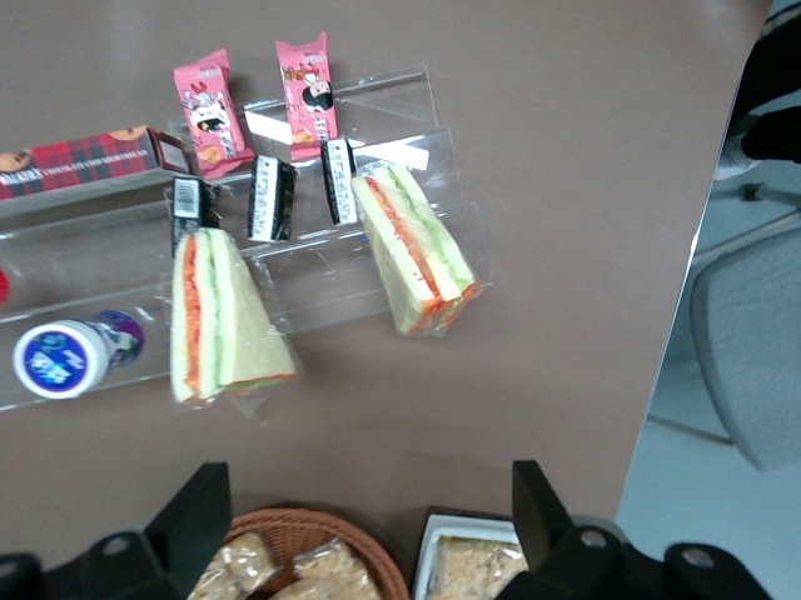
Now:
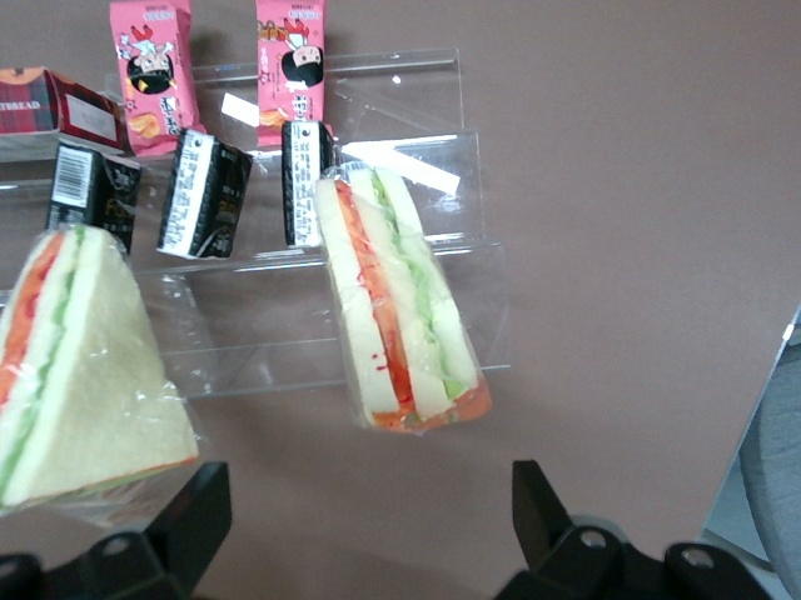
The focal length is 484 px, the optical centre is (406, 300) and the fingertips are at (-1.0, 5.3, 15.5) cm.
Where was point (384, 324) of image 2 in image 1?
[416, 256]
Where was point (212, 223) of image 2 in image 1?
[281, 216]
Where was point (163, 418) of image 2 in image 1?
[276, 345]
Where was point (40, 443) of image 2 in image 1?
[230, 353]
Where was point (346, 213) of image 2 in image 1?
[377, 197]
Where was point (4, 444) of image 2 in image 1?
[209, 355]
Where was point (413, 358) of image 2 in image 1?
[436, 272]
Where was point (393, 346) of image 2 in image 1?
[424, 267]
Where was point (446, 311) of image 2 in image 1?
[450, 245]
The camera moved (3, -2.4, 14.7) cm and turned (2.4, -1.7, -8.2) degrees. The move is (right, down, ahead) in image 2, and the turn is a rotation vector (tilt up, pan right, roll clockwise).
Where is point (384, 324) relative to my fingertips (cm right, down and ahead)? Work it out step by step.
Match in image 1: (416, 256)
Lens distortion: small
With the camera's turn undone = (416, 256) rotated by (-2.4, 1.7, 8.2) degrees = (435, 279)
Disparity in x = 435 − 384 = 51 px
Pixels from centre = 435 − 406 = 29 px
Depth = (focal length × move right − pixels from centre × move ahead) / disparity = (484 × 3 − 29 × 14.7) / 51 = (1452 − 426.3) / 51 = 1025.7 / 51 = 20.1 cm
Right of the camera = (x − centre x) × depth / focal length = (384 − 406) × 20.1 / 484 = -0.9 cm
Down from the camera = (y − centre y) × depth / focal length = (324 − 300) × 20.1 / 484 = 1.0 cm
From the fingertips = (right, down, depth) − fingertips = (-0.9, 1.0, 20.1) − (-1.0, 5.3, 15.5) = (0.1, -4.3, 4.6) cm
Between the fingers? no
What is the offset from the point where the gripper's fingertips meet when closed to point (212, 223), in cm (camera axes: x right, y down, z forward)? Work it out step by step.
Match in image 1: (281, 216)
Lens distortion: small
With the camera's turn undone = (281, 216) rotated by (-2.4, 1.7, 8.2) degrees = (309, 222)
Disparity in x = 309 − 212 = 97 px
Pixels from centre = 309 − 406 = -97 px
Depth = (focal length × move right − pixels from centre × move ahead) / disparity = (484 × 3 − (-97) × 14.7) / 97 = (1452 − (-1425.9)) / 97 = 2877.9 / 97 = 29.7 cm
Right of the camera = (x − centre x) × depth / focal length = (212 − 406) × 29.7 / 484 = -11.9 cm
Down from the camera = (y − centre y) × depth / focal length = (223 − 300) × 29.7 / 484 = -4.7 cm
From the fingertips = (right, down, depth) − fingertips = (-11.9, -4.7, 29.7) − (-1.0, 5.3, 15.5) = (-10.9, -10.0, 14.2) cm
Between the fingers? no
